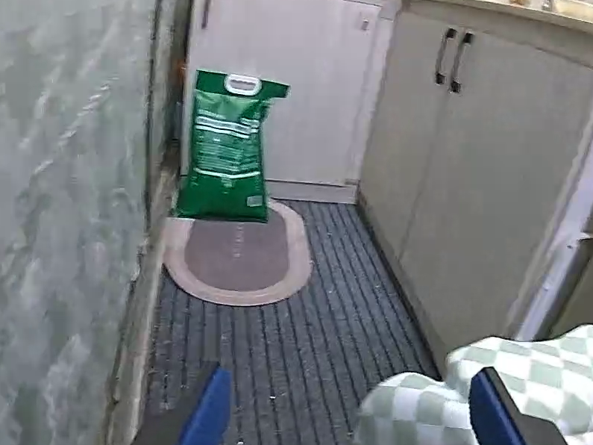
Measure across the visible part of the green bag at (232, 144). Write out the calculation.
Real span ≈ 41.7 cm
Edges: (221, 218), (243, 75)
Span in pixels = √((243 - 221)² + (218 - 75)²) = 145 px
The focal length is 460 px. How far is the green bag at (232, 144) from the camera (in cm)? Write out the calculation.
Distance = focal length × real span / span in pixels = 460 × 41.7 / 145 = 132.3 cm
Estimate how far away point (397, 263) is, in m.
1.20
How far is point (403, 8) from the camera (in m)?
1.18
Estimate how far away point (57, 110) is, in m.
0.33
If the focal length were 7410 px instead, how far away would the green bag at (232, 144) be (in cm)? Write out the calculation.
Distance = focal length × real span / span in pixels = 7410 × 41.7 / 145 = 2131.0 cm
